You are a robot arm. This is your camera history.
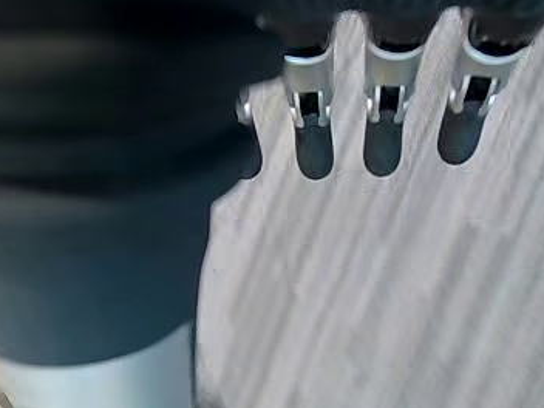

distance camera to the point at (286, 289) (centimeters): 97.1
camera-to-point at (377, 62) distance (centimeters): 14.6
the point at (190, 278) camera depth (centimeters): 6.3
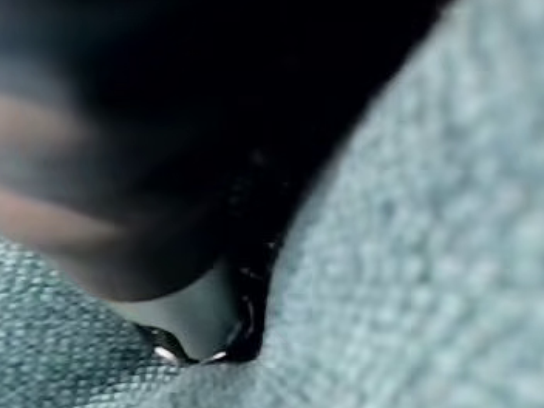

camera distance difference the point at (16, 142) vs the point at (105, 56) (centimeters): 2.7
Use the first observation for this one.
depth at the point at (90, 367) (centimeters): 6.2
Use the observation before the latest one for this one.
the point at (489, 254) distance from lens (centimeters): 69.1
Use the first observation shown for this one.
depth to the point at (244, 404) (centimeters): 94.2
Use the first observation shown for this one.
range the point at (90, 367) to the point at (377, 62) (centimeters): 11.7
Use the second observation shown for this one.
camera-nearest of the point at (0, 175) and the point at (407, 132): point at (407, 132)
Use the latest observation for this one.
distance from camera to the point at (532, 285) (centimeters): 6.0
